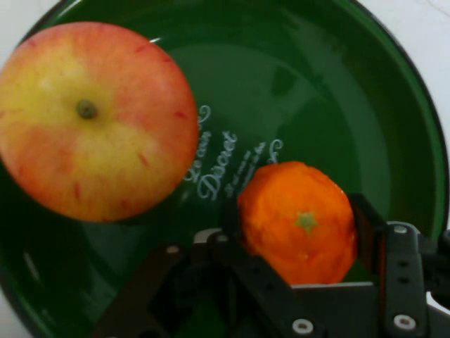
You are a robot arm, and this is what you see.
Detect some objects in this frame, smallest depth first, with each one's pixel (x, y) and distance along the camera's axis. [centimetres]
- red yellow apple: [98, 122]; 15.8 cm
- green plate: [322, 84]; 23.5 cm

